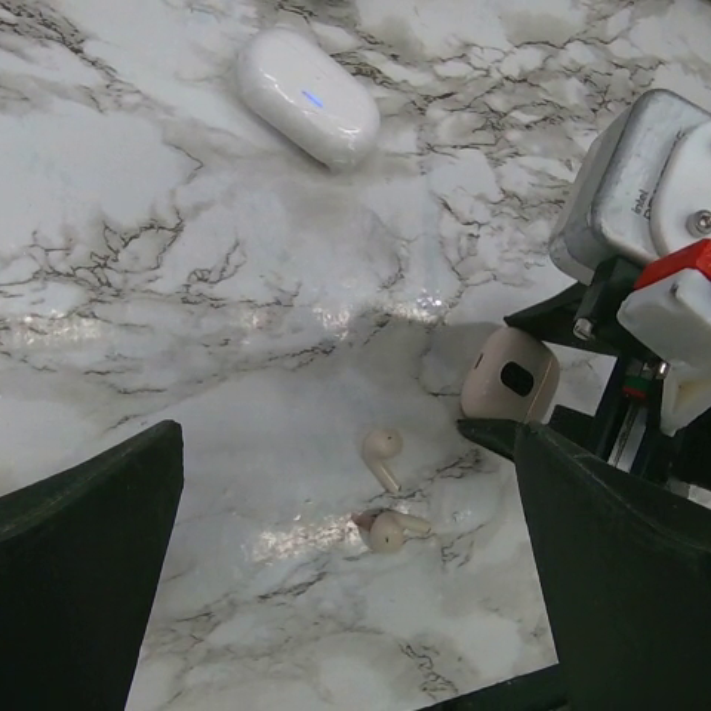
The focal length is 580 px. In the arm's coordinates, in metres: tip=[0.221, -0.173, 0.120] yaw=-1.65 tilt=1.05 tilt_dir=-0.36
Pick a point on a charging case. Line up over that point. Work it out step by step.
Charging case: at (292, 85)
Spot straight below the gripper: (249, 432)
Offset right in the picture ≈ 0.008 m
Offset up in the picture ≈ 0.142 m
Picture right, in the arm's axes = (cos(yaw), sin(yaw)) = (cos(-1.65), sin(-1.65)) = (-0.079, -0.997)
Picture up, in the arm's axes = (-sin(yaw), cos(yaw)) = (0.997, -0.079)
Move = offset right * picture right + offset up * picture up = 0.008 * (-0.079, -0.997) + 0.142 * (0.997, -0.079) = (0.141, -0.019) m
Target = tip + move = (0.221, -0.173) + (0.141, -0.019) = (0.362, -0.192) m
Distance to move = sqrt(0.141^2 + (-0.019)^2) = 0.142 m
Lined up before the move (within 0.02 m)? 0.142 >= 0.02, so no
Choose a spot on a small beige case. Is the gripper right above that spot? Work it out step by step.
Small beige case: at (510, 384)
Spot straight below the gripper: (249, 432)
Offset right in the picture ≈ 0.119 m
Offset up in the picture ≈ 0.021 m
Picture right, in the arm's axes = (cos(yaw), sin(yaw)) = (cos(-1.65), sin(-1.65)) = (-0.079, -0.997)
Picture up, in the arm's axes = (-sin(yaw), cos(yaw)) = (0.997, -0.079)
Move = offset right * picture right + offset up * picture up = 0.119 * (-0.079, -0.997) + 0.021 * (0.997, -0.079) = (0.012, -0.120) m
Target = tip + move = (0.221, -0.173) + (0.012, -0.120) = (0.233, -0.293) m
Distance to move = sqrt(0.012^2 + (-0.120)^2) = 0.121 m
Lined up (within 0.02 m)? 0.121 >= 0.02, so no
